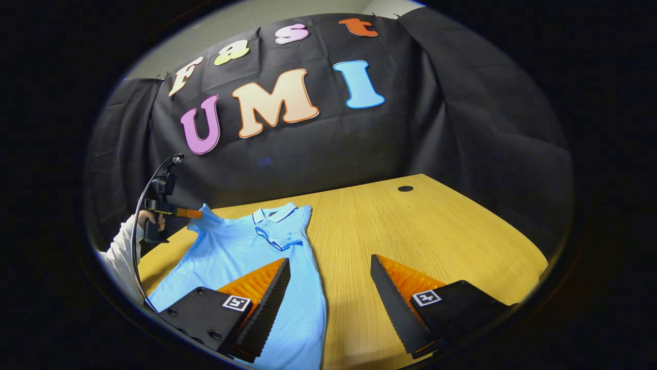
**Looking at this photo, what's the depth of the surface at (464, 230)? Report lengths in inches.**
About 9.1 in

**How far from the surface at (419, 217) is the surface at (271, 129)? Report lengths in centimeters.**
About 63.5 cm

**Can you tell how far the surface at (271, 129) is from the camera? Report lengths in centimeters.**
About 61.4 cm

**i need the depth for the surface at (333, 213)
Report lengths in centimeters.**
About 46.2 cm

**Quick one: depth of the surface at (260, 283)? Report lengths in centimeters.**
About 9.1 cm

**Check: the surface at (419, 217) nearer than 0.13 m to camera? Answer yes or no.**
No

